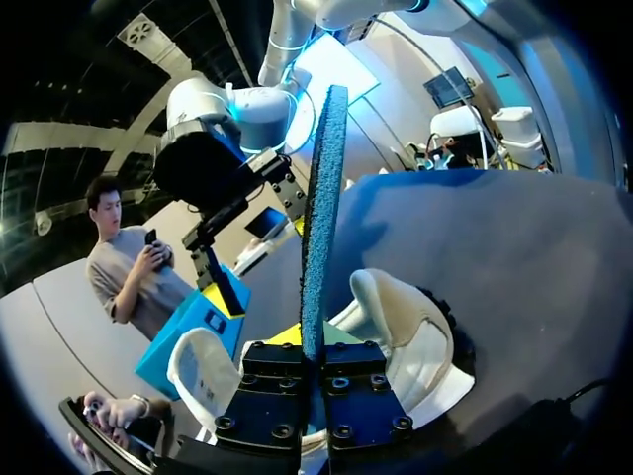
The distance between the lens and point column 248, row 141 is 302 millimetres.
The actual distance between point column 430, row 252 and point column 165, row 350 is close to 520 millimetres.
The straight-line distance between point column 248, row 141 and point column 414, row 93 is 2386 millimetres.
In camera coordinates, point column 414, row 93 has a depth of 1703 millimetres.
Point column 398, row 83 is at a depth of 1664 millimetres.
